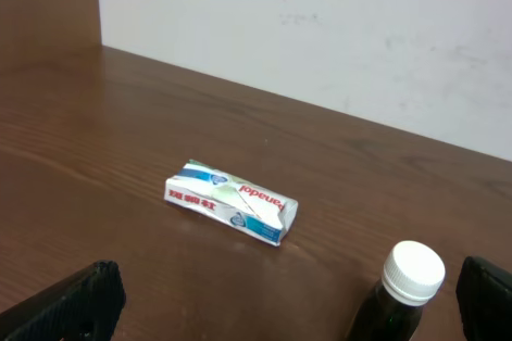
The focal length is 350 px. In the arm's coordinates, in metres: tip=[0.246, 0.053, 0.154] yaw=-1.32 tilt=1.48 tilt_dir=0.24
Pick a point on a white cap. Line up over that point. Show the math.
White cap: at (413, 268)
Spot straight below the gripper: below the image
Offset right in the image ≈ 0.081 m
Offset up in the image ≈ 0.062 m
Image right, in the arm's axes = (cos(yaw), sin(yaw)) = (cos(-1.32), sin(-1.32)) = (0.248, -0.969)
Image up, in the arm's axes = (-sin(yaw), cos(yaw)) = (0.969, 0.248)
Move = offset right × image right + offset up × image up = 0.081 × (0.248, -0.969) + 0.062 × (0.969, 0.248) = (0.080, -0.063) m
Target = tip + move = (0.246, 0.053) + (0.080, -0.063) = (0.326, -0.010) m
Length of the move = √(0.080² + (-0.063)²) = 0.102 m
Lined up already (within 0.02 m)? 0.102 ≥ 0.02, so no
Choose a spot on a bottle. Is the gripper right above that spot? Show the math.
Bottle: at (389, 314)
Spot straight below the gripper: below the image
Offset right in the image ≈ 0.076 m
Offset up in the image ≈ 0.054 m
Image right, in the arm's axes = (cos(yaw), sin(yaw)) = (cos(-1.32), sin(-1.32)) = (0.248, -0.969)
Image up, in the arm's axes = (-sin(yaw), cos(yaw)) = (0.969, 0.248)
Move = offset right × image right + offset up × image up = 0.076 × (0.248, -0.969) + 0.054 × (0.969, 0.248) = (0.071, -0.060) m
Target = tip + move = (0.246, 0.053) + (0.071, -0.060) = (0.317, -0.007) m
Length of the move = √(0.071² + (-0.060)²) = 0.093 m
Lined up (within 0.02 m)? 0.093 ≥ 0.02, so no
